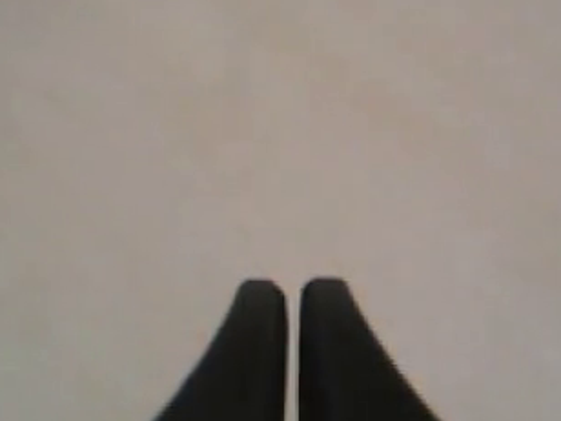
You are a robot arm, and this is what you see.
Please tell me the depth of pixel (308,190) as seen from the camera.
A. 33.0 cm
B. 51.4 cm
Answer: A
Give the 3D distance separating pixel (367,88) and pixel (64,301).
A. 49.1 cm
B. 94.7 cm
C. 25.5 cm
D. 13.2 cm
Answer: D
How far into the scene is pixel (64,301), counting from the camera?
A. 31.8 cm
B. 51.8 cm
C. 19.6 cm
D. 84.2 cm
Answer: A
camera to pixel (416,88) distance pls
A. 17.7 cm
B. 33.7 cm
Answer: B
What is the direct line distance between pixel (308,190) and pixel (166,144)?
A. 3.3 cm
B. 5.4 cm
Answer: B
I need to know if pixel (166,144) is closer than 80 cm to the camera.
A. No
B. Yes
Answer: B
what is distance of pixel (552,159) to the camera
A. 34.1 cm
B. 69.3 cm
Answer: A
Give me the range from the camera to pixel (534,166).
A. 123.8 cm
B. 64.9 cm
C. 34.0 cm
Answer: C
